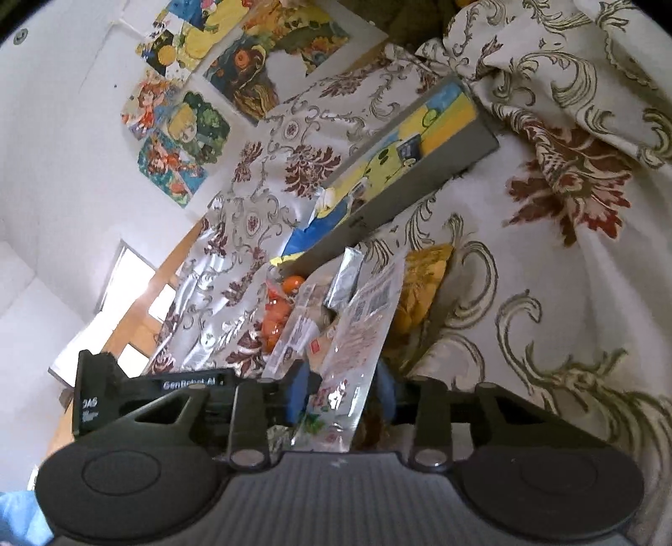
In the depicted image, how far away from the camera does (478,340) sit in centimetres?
15.9

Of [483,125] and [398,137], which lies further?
[398,137]

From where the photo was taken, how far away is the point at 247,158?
86.9cm

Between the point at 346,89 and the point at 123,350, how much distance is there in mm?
862

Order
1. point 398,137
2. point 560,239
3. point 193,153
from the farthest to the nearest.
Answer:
1. point 193,153
2. point 398,137
3. point 560,239

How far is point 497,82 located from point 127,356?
0.933 meters

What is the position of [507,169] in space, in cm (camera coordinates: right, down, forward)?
(14.0, -10.2, 22.0)

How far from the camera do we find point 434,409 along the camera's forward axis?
76 mm

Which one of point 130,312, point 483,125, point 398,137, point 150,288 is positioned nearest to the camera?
point 483,125

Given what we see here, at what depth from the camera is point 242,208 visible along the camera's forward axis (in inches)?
30.27

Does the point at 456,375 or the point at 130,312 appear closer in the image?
the point at 456,375

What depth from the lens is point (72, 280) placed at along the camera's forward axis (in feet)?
5.570

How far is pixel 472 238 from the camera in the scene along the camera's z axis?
21.1cm

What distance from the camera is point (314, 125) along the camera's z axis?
683 millimetres

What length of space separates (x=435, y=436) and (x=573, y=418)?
81mm

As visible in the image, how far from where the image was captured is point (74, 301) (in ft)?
6.024

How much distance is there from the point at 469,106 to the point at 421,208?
0.634 ft

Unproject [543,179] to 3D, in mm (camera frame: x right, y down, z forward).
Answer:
(145, -80, 178)

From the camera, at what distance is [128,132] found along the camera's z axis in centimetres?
107.6

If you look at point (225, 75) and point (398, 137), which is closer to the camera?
point (398, 137)

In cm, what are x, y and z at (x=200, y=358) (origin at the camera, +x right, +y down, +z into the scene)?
(-22.7, 10.9, 46.0)

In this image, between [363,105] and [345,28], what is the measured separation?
0.600m

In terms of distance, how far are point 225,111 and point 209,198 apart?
0.410 metres
